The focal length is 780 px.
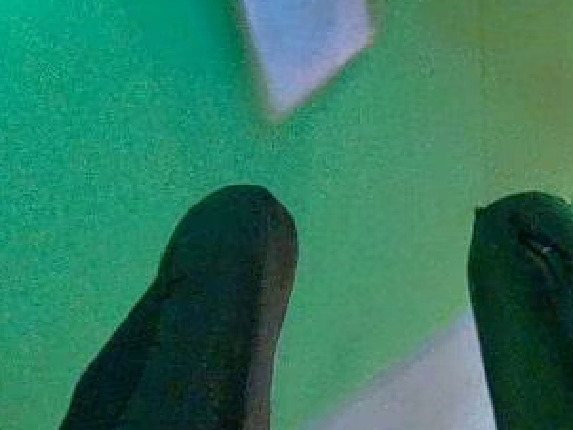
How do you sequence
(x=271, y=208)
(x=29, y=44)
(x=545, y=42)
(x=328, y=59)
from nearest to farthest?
(x=271, y=208)
(x=29, y=44)
(x=328, y=59)
(x=545, y=42)

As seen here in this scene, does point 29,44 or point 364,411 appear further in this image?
point 364,411

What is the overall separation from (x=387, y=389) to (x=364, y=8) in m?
0.188

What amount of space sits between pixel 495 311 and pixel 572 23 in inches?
10.65

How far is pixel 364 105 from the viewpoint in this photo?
265 mm

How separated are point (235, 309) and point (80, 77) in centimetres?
13.9

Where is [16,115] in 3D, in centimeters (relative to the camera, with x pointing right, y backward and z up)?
(-6.6, -19.1, 2.4)

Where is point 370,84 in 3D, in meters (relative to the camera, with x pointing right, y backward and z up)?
(0.028, -0.261, 0.044)

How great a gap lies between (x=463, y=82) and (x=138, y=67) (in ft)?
0.453

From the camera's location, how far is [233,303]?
75 mm

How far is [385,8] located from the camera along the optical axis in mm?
248

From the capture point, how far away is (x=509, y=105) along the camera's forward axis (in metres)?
0.319

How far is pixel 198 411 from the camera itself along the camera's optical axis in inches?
2.54

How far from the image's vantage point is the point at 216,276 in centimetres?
7.9

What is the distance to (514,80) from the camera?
0.314m

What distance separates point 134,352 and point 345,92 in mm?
195

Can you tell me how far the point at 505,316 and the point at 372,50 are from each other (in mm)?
184

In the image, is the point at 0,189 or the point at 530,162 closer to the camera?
the point at 0,189

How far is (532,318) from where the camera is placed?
0.247 ft

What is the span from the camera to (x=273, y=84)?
0.771 feet

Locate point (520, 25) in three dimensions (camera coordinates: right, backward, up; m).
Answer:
(0.092, -0.298, 0.074)

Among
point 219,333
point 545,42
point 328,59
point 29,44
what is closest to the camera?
point 219,333

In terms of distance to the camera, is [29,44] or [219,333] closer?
[219,333]
